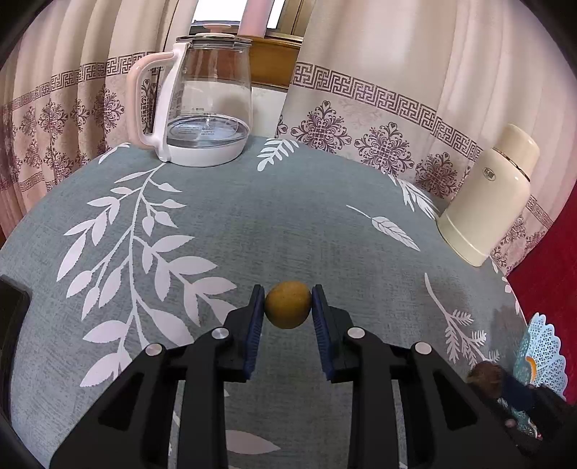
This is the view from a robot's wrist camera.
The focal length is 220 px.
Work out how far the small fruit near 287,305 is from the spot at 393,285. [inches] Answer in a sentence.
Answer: In the real scene, the small fruit near 287,305 and the spot at 393,285 are separated by 5.3 in, point to point.
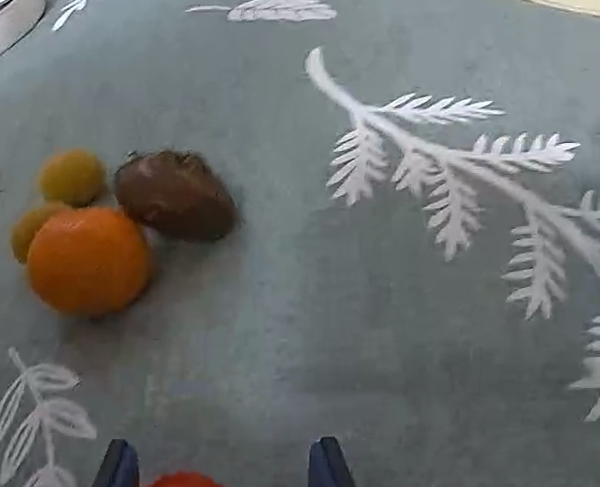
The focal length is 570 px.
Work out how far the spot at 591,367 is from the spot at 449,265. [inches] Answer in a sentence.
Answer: In the real scene, the spot at 591,367 and the spot at 449,265 are separated by 2.1 in, point to point.
